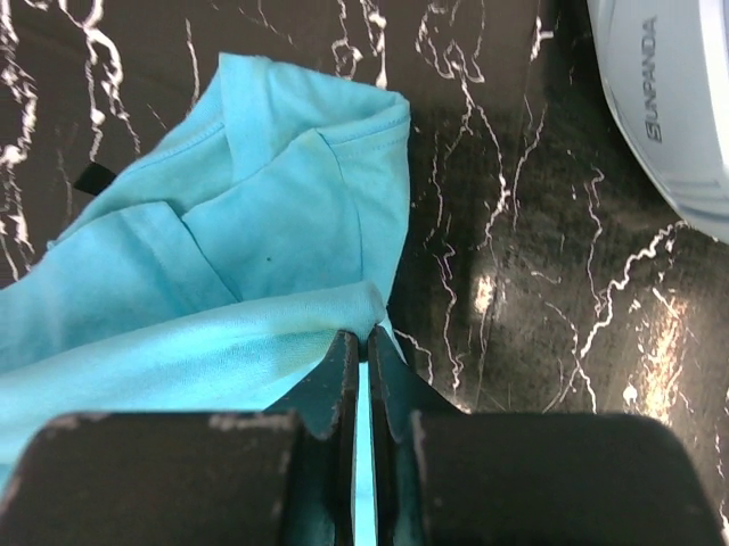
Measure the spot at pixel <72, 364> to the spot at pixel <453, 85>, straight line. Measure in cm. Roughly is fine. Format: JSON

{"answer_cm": 19}

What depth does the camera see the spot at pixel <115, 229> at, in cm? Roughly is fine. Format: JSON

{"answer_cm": 20}

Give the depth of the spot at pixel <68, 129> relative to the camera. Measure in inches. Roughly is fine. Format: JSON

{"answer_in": 9}

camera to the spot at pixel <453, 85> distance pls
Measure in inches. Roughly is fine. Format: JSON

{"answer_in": 8}

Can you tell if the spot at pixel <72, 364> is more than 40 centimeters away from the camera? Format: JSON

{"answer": false}

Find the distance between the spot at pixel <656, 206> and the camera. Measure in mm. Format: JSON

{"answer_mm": 189}

